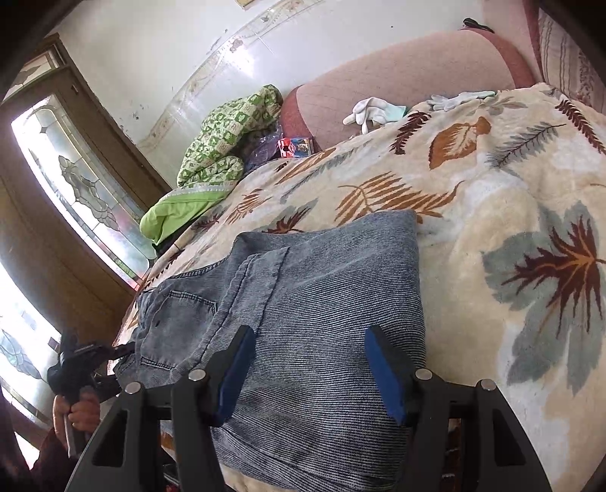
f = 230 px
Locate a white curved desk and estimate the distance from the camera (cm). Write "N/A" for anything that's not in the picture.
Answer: N/A
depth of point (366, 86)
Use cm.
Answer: 44.6 cm
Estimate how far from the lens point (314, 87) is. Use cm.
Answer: 52.3 cm
